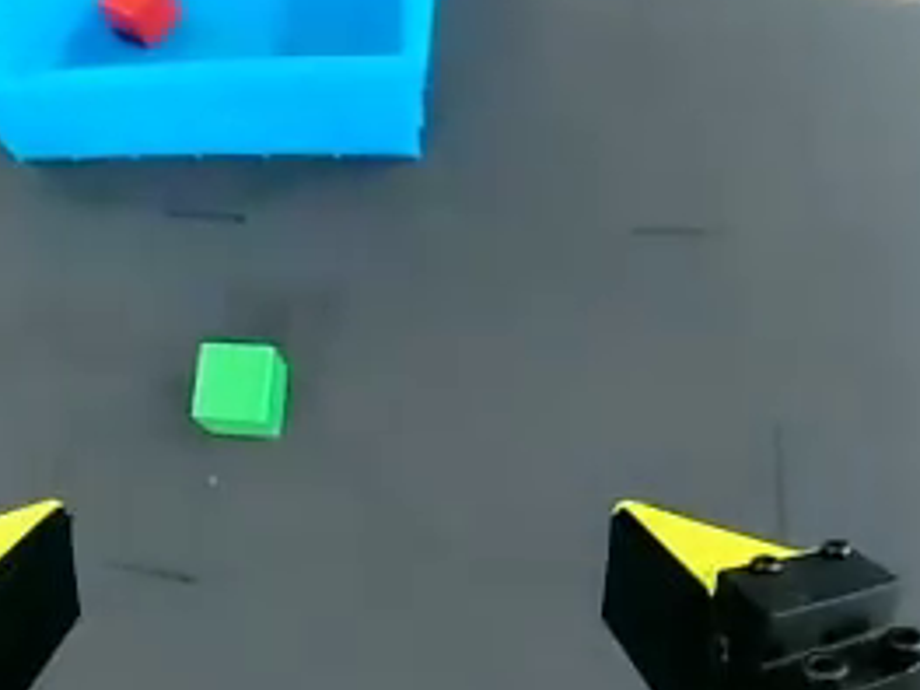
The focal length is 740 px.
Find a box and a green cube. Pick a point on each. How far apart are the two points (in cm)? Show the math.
Box: pixel (183, 103), depth ~ 30.9 cm
Green cube: pixel (236, 390), depth ~ 26.9 cm
Gap across the image ~ 12.0 cm
Depth gap = 30.9 - 26.9 = 4.0 cm
Straight-line distance = sqrt(gap across the image**2 + depth gap**2) = sqrt(12.0**2 + 4.0**2) = 12.6 cm
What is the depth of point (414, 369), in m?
0.297
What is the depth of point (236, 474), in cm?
28.4
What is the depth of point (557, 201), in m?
0.324
